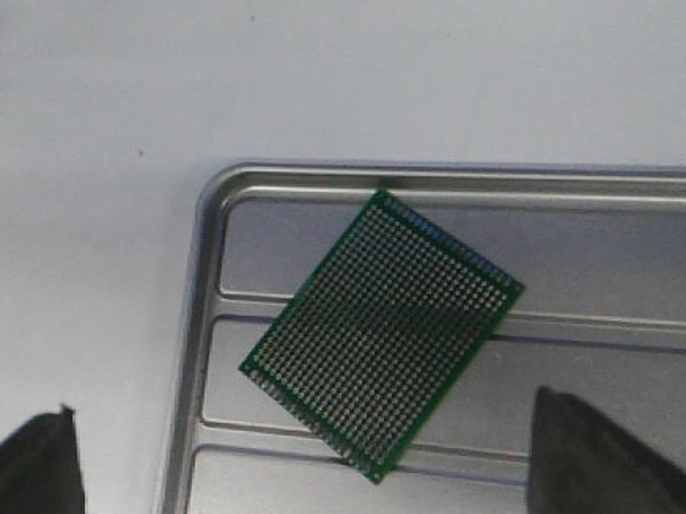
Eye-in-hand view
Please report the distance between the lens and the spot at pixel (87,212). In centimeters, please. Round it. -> About 29cm from the camera.
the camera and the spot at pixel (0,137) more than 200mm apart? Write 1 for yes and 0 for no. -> 1
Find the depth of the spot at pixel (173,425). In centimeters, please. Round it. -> About 26cm.
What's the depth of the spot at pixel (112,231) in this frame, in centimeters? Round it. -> About 29cm from the camera.
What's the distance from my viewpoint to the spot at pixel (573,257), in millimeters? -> I'd say 257mm.
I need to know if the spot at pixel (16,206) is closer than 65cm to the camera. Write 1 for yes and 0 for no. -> 1
